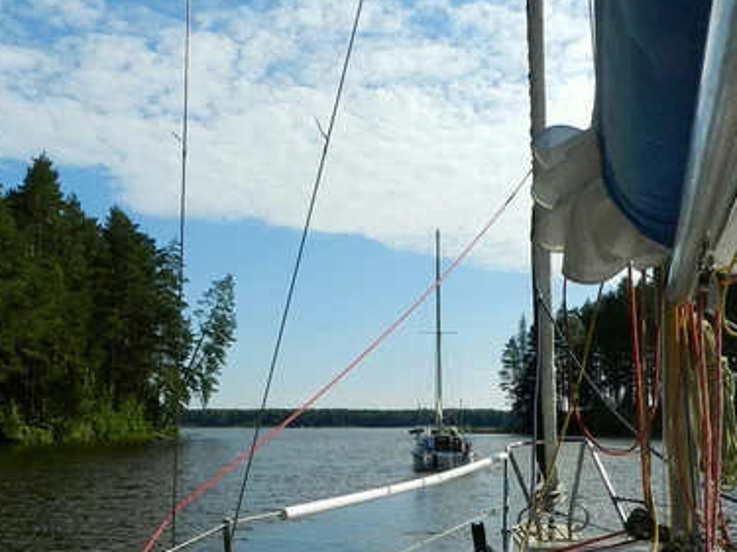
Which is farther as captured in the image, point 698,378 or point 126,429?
point 126,429

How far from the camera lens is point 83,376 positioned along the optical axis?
52.9m

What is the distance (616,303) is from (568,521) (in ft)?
213

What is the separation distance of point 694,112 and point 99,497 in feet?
68.0

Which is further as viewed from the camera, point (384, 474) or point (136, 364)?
point (136, 364)

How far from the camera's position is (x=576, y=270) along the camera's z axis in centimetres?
381

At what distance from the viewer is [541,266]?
16.6ft

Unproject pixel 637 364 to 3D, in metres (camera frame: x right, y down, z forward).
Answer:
(1.12, 0.37, 3.93)

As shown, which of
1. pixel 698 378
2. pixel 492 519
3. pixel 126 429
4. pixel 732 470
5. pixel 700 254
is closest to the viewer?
pixel 700 254

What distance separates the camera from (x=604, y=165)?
2.76m

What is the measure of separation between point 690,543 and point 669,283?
1242 mm

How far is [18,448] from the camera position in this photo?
4049 centimetres

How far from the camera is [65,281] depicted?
176 ft

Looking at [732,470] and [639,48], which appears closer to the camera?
[639,48]

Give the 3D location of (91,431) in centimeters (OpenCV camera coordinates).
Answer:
(-1556, 871, 5118)

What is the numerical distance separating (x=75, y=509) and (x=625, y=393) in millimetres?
49210

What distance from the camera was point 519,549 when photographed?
12.2 ft

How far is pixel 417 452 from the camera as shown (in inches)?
1388

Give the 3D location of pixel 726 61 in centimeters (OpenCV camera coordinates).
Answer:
(51, -30, 140)

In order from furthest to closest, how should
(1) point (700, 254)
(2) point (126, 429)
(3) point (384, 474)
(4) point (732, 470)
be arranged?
1. (2) point (126, 429)
2. (3) point (384, 474)
3. (4) point (732, 470)
4. (1) point (700, 254)

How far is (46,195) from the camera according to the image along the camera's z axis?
54.8 meters

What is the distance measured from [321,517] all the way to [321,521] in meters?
0.24

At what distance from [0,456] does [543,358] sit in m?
32.4
